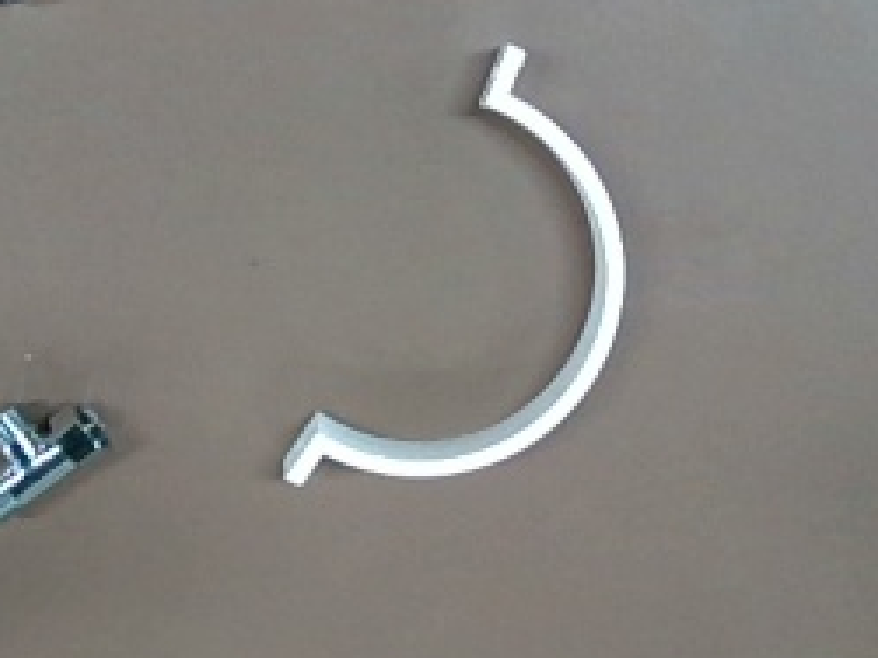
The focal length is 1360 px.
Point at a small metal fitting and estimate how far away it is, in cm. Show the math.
Location: (47, 446)
Edge pixels: (1, 411), (54, 485)
Apparent span = sqrt((54 - 1)^2 + (485 - 411)^2) = 91 px
True span: about 3.7 cm
Depth = focal length * true span / apparent span = 1360 * 3.7 / 91 = 55.3 cm
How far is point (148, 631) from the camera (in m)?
0.571
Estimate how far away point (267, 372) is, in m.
0.558
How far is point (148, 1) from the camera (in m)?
0.537
